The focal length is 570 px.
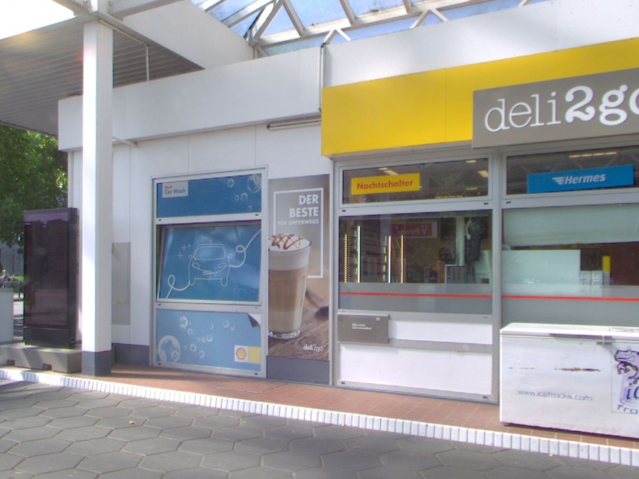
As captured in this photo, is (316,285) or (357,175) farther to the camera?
(357,175)

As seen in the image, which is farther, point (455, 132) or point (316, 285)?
point (316, 285)

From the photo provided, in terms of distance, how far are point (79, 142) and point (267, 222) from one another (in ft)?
12.2

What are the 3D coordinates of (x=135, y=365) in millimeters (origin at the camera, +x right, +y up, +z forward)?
(-2846, -1866, 8564)

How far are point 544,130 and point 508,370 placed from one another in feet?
7.76

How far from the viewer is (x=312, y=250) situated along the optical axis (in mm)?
7454

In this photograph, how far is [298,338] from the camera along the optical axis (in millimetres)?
7455

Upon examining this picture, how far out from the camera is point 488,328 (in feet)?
21.4

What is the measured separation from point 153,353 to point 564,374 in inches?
226

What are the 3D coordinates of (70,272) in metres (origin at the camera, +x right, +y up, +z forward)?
(-3.76, -0.48, 8.38)

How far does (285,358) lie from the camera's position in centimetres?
750

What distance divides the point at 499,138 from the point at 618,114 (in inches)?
42.9

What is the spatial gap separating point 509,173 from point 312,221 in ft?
8.00

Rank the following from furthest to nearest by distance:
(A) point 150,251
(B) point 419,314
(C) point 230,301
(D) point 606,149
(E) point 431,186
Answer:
(E) point 431,186 → (A) point 150,251 → (C) point 230,301 → (B) point 419,314 → (D) point 606,149

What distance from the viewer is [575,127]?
19.4 feet

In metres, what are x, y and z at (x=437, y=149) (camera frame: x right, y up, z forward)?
(1.36, 1.00, 6.83)

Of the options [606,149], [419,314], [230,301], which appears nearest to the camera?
[606,149]

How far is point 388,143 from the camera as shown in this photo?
22.2 ft

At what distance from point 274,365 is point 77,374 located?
286cm

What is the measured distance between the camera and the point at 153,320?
8.50 m

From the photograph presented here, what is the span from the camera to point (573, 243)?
6.22 m

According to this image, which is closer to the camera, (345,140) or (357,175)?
(345,140)

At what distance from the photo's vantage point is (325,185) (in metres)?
7.40
